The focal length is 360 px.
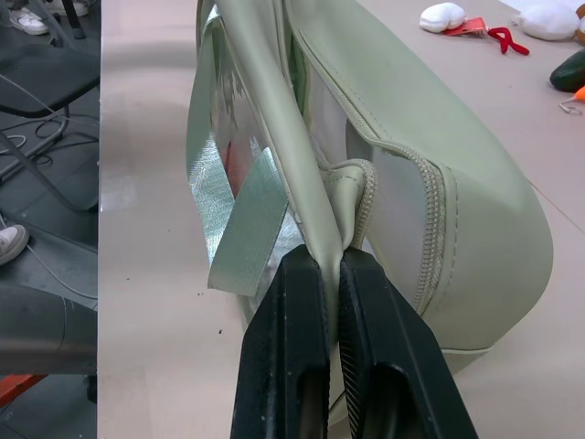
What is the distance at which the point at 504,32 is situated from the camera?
0.578 meters

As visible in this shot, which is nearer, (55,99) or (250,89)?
(250,89)

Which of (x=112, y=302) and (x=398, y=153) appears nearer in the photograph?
(x=398, y=153)

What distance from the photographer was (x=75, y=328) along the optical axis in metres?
0.435

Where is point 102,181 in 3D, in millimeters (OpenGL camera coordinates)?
(-155, 32, -300)

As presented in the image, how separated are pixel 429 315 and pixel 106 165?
11.79 inches

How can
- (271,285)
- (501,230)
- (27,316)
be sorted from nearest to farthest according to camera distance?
(271,285), (501,230), (27,316)

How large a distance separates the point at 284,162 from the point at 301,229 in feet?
0.058

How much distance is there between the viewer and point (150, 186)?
30.5 centimetres

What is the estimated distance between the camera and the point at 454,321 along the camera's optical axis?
11.1cm

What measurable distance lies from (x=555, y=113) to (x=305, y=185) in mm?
498

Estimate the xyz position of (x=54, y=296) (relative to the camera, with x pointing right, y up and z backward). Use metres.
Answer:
(-0.281, -0.092, -0.430)

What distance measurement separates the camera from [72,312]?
440 millimetres

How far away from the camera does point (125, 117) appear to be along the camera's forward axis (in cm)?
36.3

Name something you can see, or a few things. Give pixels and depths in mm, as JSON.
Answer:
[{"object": "pale strap", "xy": [274, 138], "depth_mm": 95}]

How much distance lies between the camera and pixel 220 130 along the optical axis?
200 millimetres

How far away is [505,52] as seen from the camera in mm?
564

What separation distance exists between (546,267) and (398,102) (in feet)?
0.236
